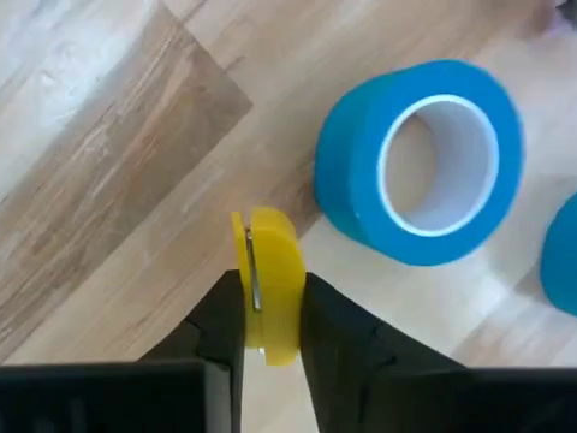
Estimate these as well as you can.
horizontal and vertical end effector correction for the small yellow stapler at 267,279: Left: 0 cm and up: 1 cm
